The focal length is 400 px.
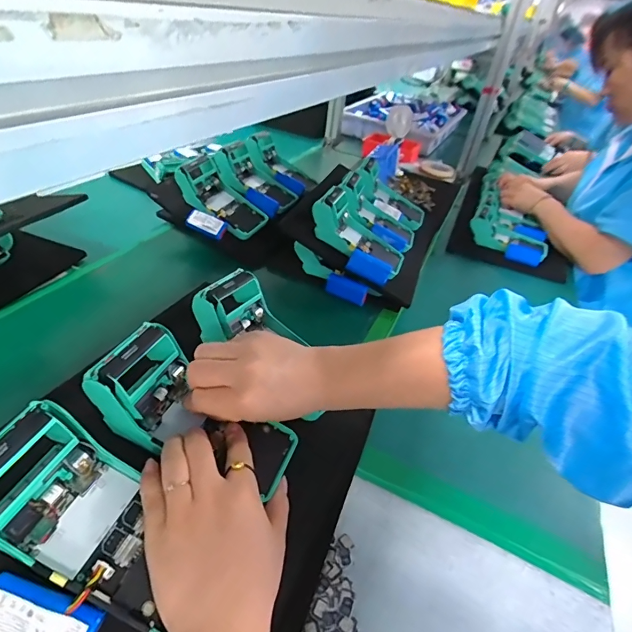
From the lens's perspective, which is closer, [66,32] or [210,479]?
[66,32]

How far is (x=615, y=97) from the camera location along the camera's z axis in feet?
2.543

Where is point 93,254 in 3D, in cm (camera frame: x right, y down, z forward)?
(-39.5, -10.8, 71.6)

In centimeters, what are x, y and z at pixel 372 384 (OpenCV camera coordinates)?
(4.8, 5.7, 33.8)

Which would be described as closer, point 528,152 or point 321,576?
point 321,576

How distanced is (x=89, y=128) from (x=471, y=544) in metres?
0.445

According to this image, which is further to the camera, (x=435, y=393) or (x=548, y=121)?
(x=548, y=121)

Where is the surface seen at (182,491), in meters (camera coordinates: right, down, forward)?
(-0.090, 0.119, 0.273)

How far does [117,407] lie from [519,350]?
302mm

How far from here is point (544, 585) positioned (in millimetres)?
369

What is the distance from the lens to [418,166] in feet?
4.266

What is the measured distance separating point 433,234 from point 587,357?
2.241 feet

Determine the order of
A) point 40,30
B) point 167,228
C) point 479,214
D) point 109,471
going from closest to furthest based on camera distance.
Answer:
point 40,30
point 109,471
point 167,228
point 479,214

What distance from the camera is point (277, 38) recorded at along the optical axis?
16.8 cm

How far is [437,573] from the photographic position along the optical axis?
0.366 meters

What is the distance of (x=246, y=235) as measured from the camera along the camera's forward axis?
726mm

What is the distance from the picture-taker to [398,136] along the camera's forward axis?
1183mm

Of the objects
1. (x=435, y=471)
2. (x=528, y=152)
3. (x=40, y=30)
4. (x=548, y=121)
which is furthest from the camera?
(x=548, y=121)

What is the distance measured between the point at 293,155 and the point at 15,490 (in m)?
1.227

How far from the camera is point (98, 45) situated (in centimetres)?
10.1

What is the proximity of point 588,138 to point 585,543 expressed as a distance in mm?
1698

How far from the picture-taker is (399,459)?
453 millimetres

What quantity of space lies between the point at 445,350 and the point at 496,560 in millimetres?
226
